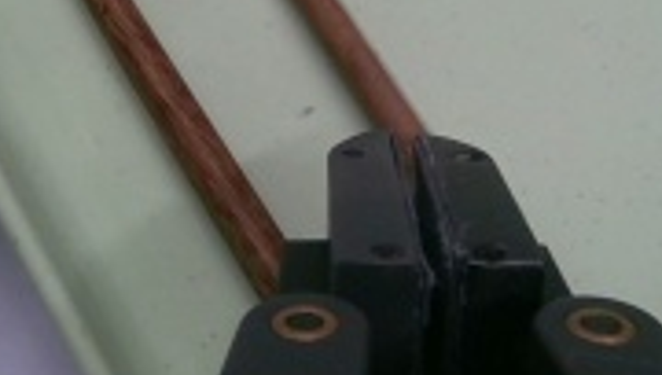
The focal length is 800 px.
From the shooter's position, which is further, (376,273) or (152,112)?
(152,112)

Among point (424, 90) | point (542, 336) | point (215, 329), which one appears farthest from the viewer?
point (424, 90)

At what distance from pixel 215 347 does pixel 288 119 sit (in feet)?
0.122

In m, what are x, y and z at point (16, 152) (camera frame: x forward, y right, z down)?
(0.117, -0.046, -0.005)

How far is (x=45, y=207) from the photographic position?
11.4cm

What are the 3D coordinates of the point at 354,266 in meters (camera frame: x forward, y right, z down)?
(0.076, 0.002, 0.008)

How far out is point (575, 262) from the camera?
122 millimetres

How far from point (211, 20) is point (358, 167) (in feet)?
0.162

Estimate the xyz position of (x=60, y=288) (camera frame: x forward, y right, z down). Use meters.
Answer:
(0.108, -0.037, 0.014)

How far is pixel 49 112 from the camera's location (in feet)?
0.393

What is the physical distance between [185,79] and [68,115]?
19 mm

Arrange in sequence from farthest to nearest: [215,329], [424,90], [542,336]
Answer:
[424,90]
[215,329]
[542,336]

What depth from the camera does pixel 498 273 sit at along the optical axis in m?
0.076

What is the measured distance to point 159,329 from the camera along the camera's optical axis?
109 millimetres

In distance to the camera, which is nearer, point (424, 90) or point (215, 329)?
point (215, 329)

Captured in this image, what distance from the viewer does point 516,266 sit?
7.6 cm

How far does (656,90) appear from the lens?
0.137 metres

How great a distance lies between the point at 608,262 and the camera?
0.404 ft

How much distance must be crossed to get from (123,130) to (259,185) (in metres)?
0.022

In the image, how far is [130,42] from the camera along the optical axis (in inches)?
4.91

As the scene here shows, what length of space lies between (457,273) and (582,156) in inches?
2.43

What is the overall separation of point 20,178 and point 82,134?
0.43 inches

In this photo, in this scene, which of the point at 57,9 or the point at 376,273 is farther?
the point at 57,9
